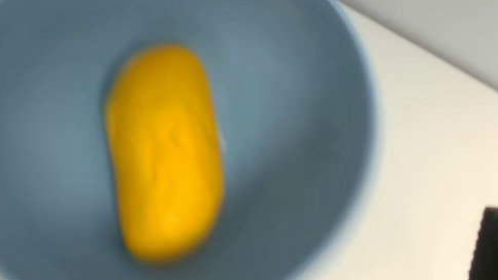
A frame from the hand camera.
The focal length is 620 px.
Would a 2.6 cm slot accommodate the mango @ (162, 133) widthwise? nope
Actual length of the mango @ (162, 133), please. Report lengths in cm. Number only. 11.4
